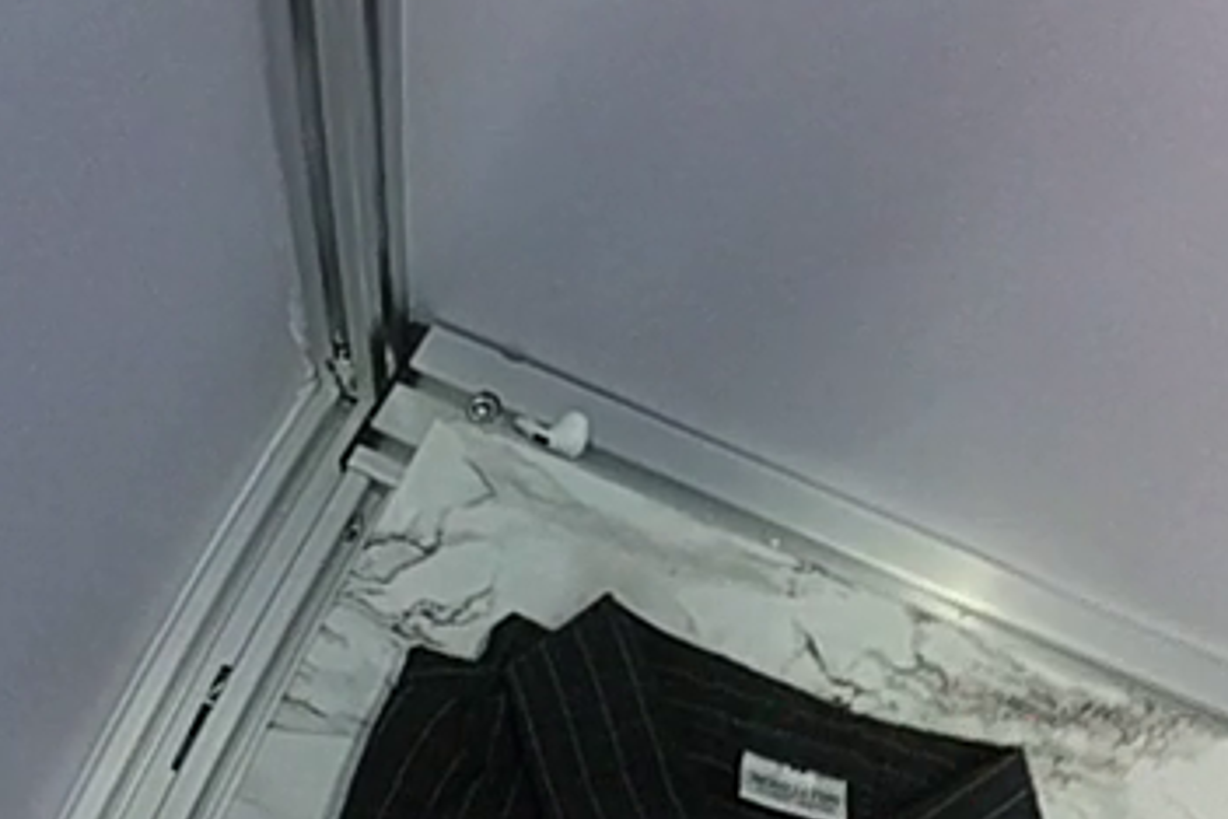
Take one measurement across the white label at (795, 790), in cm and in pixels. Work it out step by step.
Real size ~ 3.2 cm
Edges: (740, 774), (844, 806)
Apparent size = sqrt((844 - 740)**2 + (806 - 774)**2) = 109 px
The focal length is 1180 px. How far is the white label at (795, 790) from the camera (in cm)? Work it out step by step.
Distance from the camera = focal length * real size / apparent size = 1180 * 3.2 / 109 = 34.6 cm
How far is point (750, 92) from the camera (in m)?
0.300
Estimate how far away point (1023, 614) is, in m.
0.425
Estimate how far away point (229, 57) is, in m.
0.296
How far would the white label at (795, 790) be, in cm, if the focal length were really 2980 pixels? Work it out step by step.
Distance from the camera = focal length * real size / apparent size = 2980 * 3.2 / 109 = 87.5 cm
